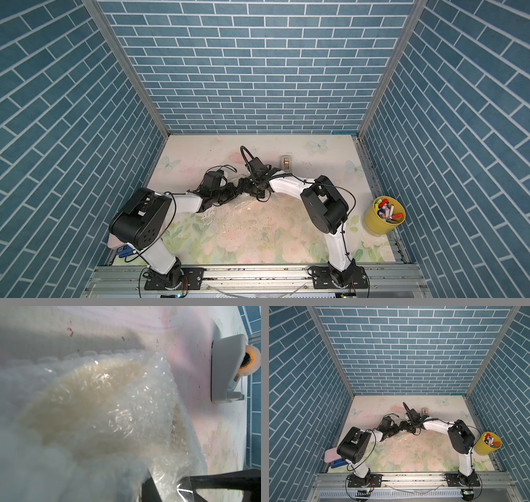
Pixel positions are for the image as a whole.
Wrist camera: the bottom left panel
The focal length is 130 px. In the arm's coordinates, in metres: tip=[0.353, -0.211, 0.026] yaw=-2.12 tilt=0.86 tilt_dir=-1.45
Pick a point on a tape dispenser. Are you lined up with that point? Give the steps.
Tape dispenser: at (226, 369)
Going straight down, the gripper lands at: (124, 457)
Offset right in the picture ≈ 0.205 m
Offset up in the picture ≈ 0.093 m
Picture right, in the arm's axes = (cos(yaw), sin(yaw)) = (cos(-2.12), sin(-2.12)) = (-0.522, -0.853)
Picture up, in the arm's axes = (-sin(yaw), cos(yaw)) = (0.853, -0.522)
Move = offset right * picture right + offset up * picture up = 0.205 * (-0.522, -0.853) + 0.093 * (0.853, -0.522) = (-0.028, -0.223) m
New position = tip + move = (0.353, -0.211) + (-0.028, -0.223) = (0.325, -0.434) m
Length of the move = sqrt((-0.028)^2 + (-0.223)^2) = 0.225 m
Lined up (within 0.02 m)? 0.225 >= 0.02, so no
